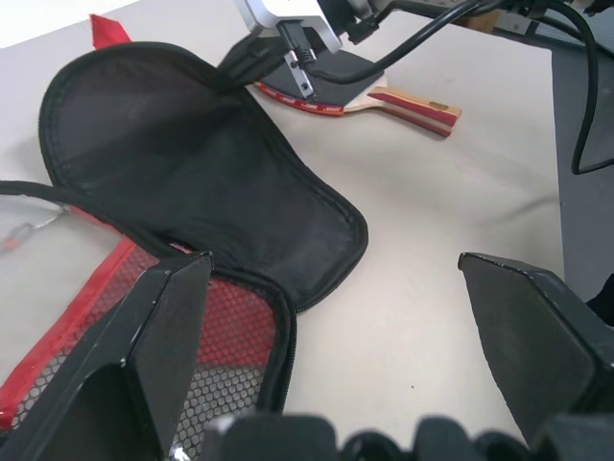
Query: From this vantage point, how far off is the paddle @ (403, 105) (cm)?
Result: 39.8 cm
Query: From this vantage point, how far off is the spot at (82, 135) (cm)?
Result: 28.4 cm
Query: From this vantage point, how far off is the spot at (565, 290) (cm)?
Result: 7.2 cm
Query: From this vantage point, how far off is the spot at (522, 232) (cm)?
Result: 30.9 cm
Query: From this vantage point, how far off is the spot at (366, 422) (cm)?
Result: 19.9 cm
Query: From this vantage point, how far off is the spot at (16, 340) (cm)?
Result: 20.2 cm
